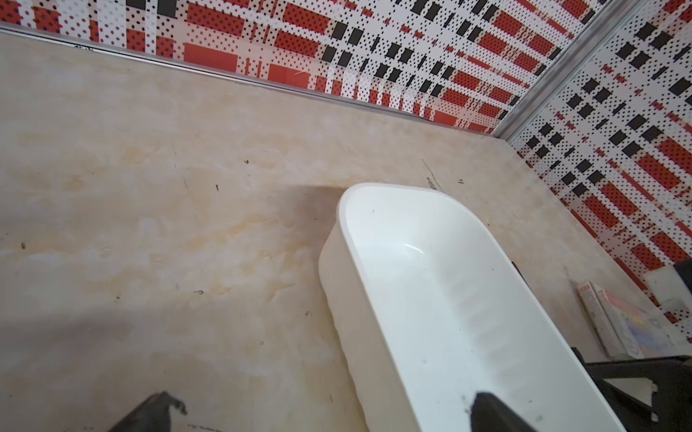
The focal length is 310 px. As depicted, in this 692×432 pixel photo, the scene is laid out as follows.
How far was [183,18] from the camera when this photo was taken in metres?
0.373

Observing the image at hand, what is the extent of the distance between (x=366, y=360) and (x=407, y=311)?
0.091m

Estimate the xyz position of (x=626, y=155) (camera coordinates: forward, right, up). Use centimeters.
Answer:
(66.2, 53.4, 10.7)

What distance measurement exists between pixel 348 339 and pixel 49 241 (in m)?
0.210

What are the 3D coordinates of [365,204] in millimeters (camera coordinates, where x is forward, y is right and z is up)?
(274, 16, 9)

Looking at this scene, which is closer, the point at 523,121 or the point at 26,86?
the point at 26,86

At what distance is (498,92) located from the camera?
72.4cm

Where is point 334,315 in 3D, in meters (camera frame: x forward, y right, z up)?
(0.244, -0.010, -0.073)

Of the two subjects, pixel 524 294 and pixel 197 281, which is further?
pixel 524 294

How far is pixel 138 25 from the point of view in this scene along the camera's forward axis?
0.354 m

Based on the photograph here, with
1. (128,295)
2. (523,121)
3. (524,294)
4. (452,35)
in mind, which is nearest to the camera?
(128,295)

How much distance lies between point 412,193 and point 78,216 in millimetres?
268

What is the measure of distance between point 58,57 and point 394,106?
503 mm

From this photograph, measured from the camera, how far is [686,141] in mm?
600

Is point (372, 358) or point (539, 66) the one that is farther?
point (539, 66)

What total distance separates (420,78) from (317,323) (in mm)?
506

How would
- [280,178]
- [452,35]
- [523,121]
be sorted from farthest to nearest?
[523,121] → [452,35] → [280,178]

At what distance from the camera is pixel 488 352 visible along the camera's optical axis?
0.291 meters

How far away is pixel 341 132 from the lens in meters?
0.452

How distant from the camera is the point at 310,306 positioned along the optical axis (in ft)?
0.815

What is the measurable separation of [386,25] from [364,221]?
354 mm

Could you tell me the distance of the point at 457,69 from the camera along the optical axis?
627 millimetres

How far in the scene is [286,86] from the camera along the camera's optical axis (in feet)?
1.633
